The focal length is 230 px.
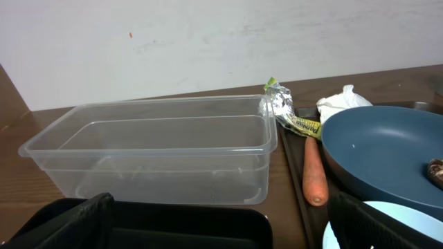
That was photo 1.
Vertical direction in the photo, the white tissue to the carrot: down.
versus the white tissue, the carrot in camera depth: closer
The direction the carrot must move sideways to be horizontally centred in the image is left.
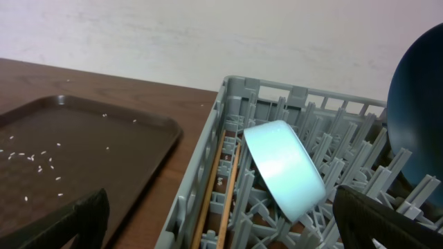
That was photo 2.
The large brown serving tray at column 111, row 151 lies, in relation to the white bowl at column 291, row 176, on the left side of it in the image.
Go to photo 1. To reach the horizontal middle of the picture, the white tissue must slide left.
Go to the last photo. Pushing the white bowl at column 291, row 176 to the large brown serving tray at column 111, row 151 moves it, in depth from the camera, farther
